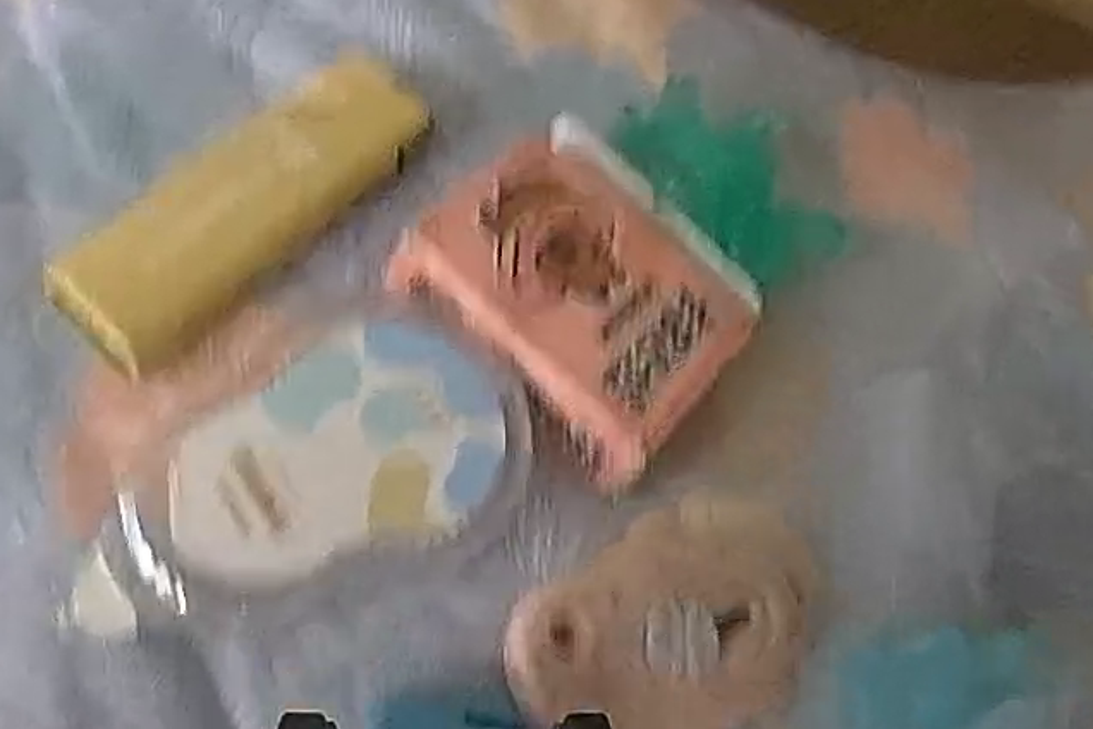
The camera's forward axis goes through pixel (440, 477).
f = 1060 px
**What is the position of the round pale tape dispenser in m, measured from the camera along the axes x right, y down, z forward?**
[-0.015, 0.001, 0.157]

